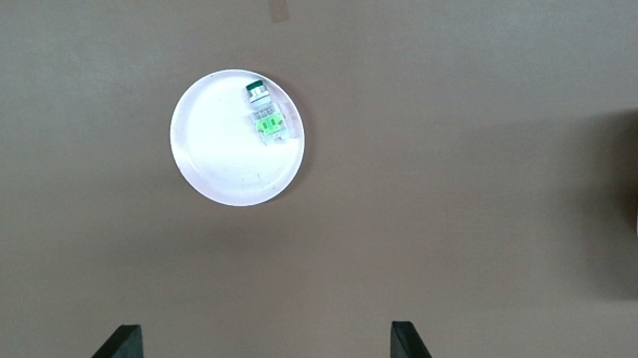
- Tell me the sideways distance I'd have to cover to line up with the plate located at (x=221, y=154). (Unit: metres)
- Roughly 0.09 m to the left for the plate located at (x=221, y=154).
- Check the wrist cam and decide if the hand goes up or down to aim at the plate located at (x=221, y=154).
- Looks like up.
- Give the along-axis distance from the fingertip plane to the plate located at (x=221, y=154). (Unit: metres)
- That'd be 0.43 m.
